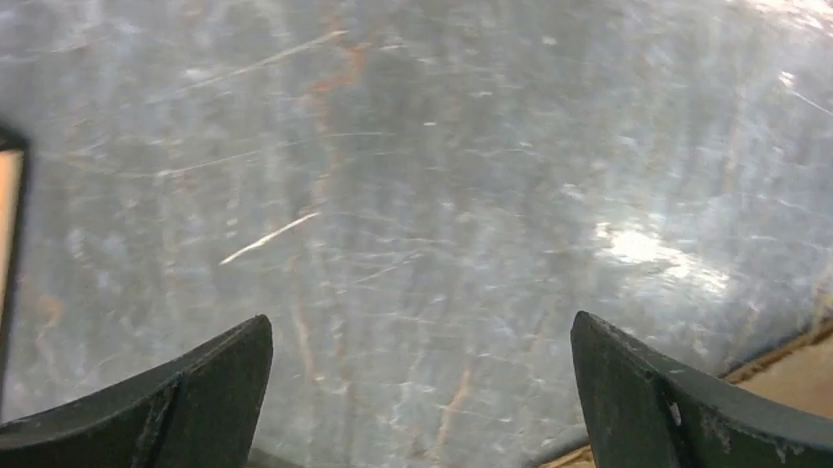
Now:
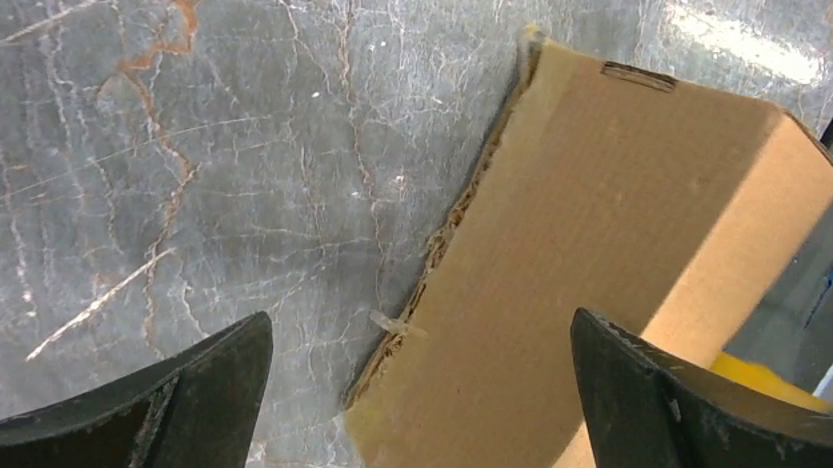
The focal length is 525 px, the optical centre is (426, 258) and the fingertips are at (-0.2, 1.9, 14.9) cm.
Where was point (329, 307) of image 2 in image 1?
[415, 288]
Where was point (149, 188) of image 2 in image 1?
[310, 169]
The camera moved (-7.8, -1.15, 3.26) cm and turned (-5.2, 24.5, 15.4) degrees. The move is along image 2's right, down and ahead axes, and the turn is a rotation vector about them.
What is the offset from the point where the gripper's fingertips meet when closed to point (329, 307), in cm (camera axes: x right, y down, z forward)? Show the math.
Same point in image 1: (415, 288)
Lens distortion: small
Without the rotation = (415, 288) rotated by (5.2, -24.5, -15.4) degrees = (179, 275)
Shift in x = 179 - 329 = -150 px
Pixels from centre = 179 - 426 = -247 px
Depth = (focal length · move right - pixels from centre · move ahead) / shift = (525 · (-7.8) - (-247) · 3.26) / (-150) = (-4095 - (-805.22)) / (-150) = -3289.78 / (-150) = 21.9 cm
Right of the camera = (x - centre x) · depth / focal length = (329 - 426) · 21.9 / 525 = -4.0 cm
Down from the camera = (y - centre y) · depth / focal length = (307 - 258) · 21.9 / 525 = 2.0 cm
Offset = (right, down, depth) - fingertips = (-4.0, 2.0, 21.9) - (-0.2, 1.9, 14.9) = (-3.8, 0.1, 7.0) cm
If I closed now, would that point be between the fingertips? no
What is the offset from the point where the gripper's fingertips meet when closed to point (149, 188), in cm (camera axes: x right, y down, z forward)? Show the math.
Same point in image 1: (310, 169)
Lens distortion: small
Without the rotation = (310, 169) rotated by (5.2, -24.5, -15.4) degrees = (-7, 170)
Shift in x = -7 - 149 = -156 px
Pixels from centre = -7 - 426 = -433 px
Depth = (focal length · move right - pixels from centre · move ahead) / shift = (525 · (-7.8) - (-433) · 3.26) / (-156) = (-4095 - (-1411.58)) / (-156) = -2683.42 / (-156) = 17.2 cm
Right of the camera = (x - centre x) · depth / focal length = (149 - 426) · 17.2 / 525 = -9.1 cm
Down from the camera = (y - centre y) · depth / focal length = (188 - 258) · 17.2 / 525 = -2.3 cm
Offset = (right, down, depth) - fingertips = (-9.1, -2.3, 17.2) - (-0.2, 1.9, 14.9) = (-8.9, -4.2, 2.3) cm
If I closed now, would that point be between the fingertips? no
